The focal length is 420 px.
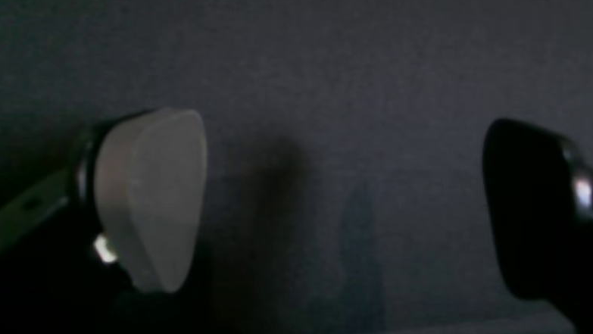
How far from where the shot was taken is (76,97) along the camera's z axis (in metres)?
0.16

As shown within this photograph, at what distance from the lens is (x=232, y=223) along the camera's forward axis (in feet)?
0.59

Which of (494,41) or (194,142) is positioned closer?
(194,142)

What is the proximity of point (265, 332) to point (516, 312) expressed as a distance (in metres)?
0.14

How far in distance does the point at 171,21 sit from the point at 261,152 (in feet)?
0.20

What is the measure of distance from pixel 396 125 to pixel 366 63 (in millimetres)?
32

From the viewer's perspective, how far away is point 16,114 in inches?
6.24

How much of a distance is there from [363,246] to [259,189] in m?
0.06

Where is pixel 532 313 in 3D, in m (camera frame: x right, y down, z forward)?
(0.134, 0.083, 0.221)

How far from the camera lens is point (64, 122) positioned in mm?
162

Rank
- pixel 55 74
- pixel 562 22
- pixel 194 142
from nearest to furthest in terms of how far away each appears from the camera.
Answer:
1. pixel 194 142
2. pixel 55 74
3. pixel 562 22

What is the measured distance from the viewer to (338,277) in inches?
7.55

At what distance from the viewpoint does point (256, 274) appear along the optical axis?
0.18 metres

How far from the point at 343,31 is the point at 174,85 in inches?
2.97

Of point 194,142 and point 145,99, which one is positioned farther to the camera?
point 145,99

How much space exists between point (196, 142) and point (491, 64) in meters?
0.17

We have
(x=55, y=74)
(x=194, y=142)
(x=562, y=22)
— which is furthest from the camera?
(x=562, y=22)

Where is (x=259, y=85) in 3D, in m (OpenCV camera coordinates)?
(-0.015, -0.034, 0.178)

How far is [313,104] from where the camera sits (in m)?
0.18

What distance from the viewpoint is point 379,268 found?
0.20m

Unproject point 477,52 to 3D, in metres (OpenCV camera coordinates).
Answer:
(0.091, -0.057, 0.201)

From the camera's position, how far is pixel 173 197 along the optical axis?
0.281 feet
